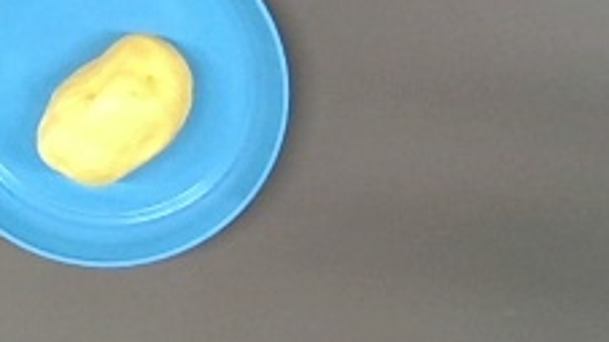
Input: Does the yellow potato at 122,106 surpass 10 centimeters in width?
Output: No
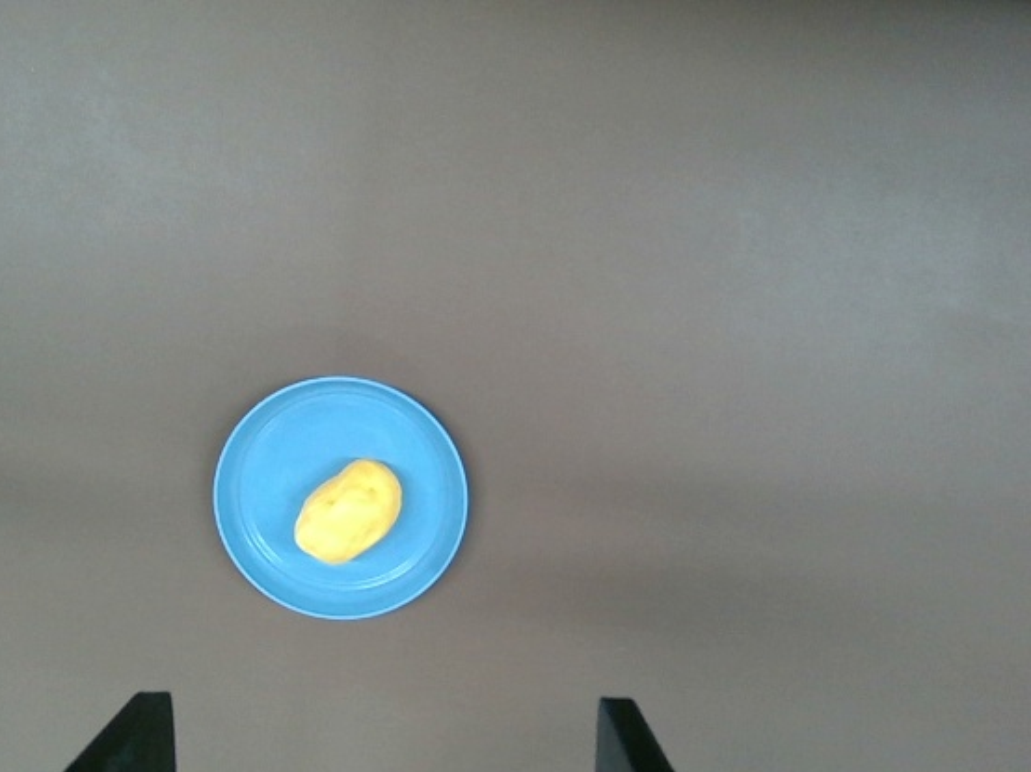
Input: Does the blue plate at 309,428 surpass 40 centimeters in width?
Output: No
